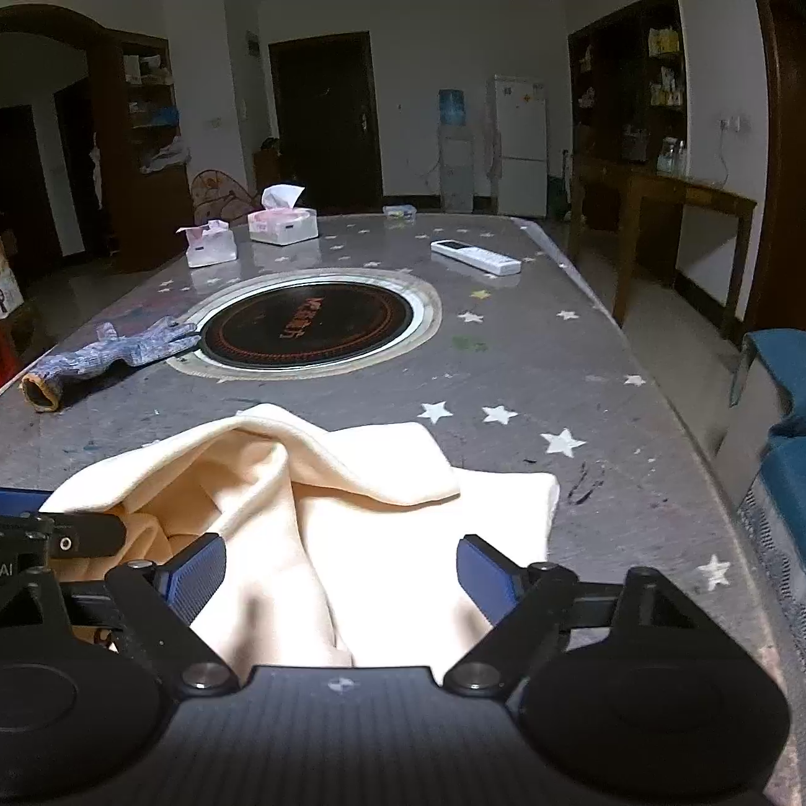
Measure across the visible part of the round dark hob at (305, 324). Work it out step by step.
Real span ≈ 23.2 cm
Edges: (201, 339), (411, 310)
Apparent span = √((411 - 201)² + (339 - 310)²) = 212 px
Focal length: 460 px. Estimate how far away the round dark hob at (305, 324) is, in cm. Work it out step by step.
Depth = focal length · real span / apparent span = 460 · 23.2 / 212 = 50.3 cm
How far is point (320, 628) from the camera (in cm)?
17.3
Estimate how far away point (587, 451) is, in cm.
27.6
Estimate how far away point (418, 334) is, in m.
0.436
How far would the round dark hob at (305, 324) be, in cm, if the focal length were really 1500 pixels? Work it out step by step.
Depth = focal length · real span / apparent span = 1500 · 23.2 / 212 = 164.2 cm
